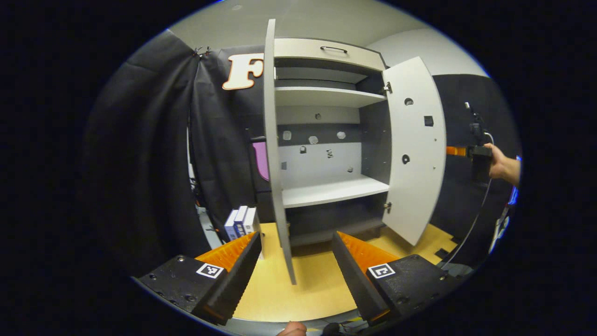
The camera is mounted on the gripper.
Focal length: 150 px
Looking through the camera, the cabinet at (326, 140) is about 0.77 metres away.
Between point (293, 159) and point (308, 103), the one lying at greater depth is point (293, 159).
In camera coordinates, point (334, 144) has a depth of 0.78 metres.
